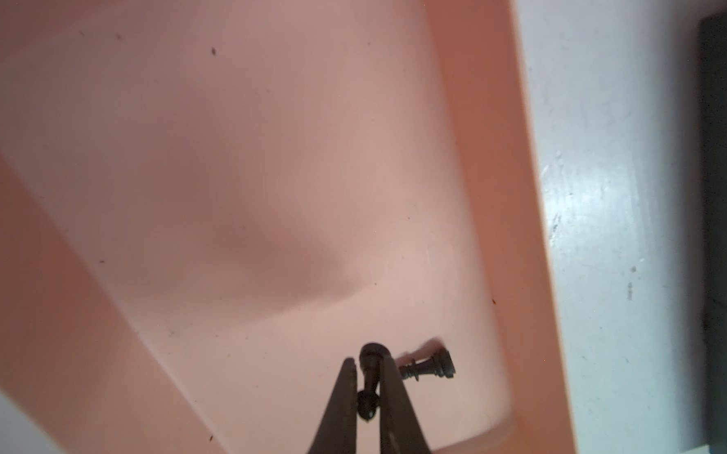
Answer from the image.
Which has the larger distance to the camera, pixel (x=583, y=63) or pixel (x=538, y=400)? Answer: pixel (x=538, y=400)
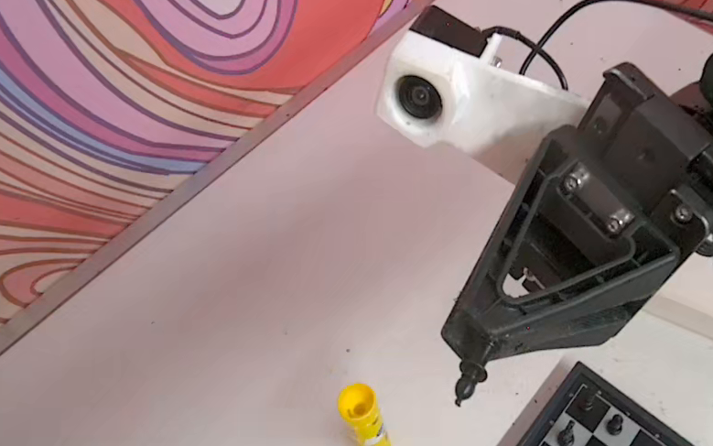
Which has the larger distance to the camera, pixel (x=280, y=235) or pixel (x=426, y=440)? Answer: pixel (x=280, y=235)
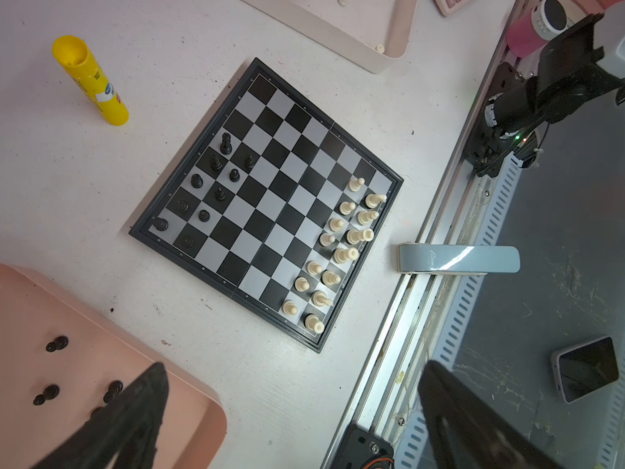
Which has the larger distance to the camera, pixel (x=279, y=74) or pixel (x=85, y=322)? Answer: pixel (x=279, y=74)
